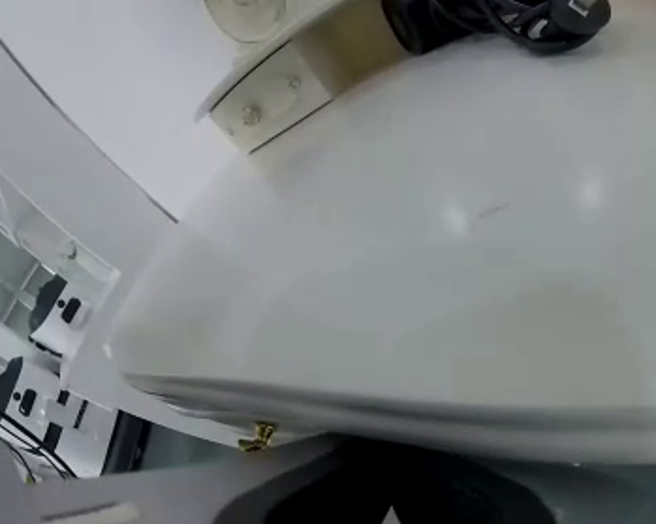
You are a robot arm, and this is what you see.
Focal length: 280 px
Q: Pixel <328, 132> is less than 100 mm from camera, true? Answer yes or no.
A: No
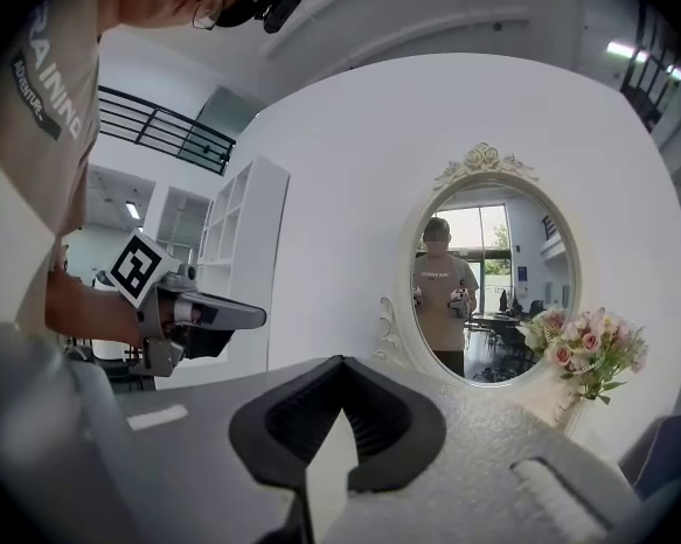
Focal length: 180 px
Q: Pixel <348, 185> is less than 500 mm from camera, true? Answer yes or no.
A: No
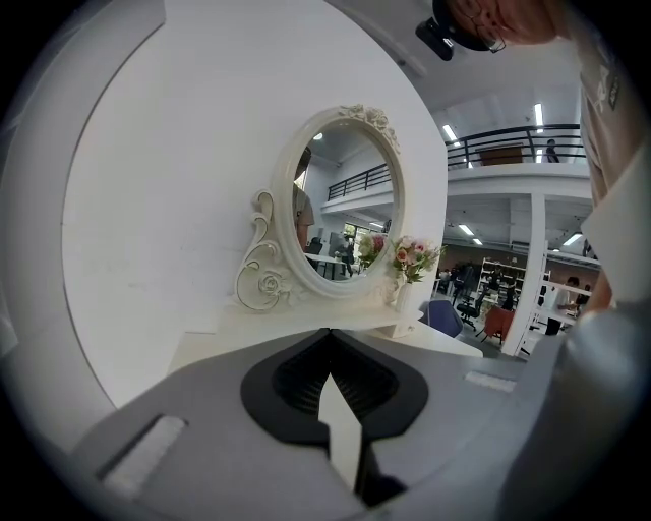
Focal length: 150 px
Q: Pixel <342, 317> is less than 220 mm from camera, true? Answer yes or no.
A: No
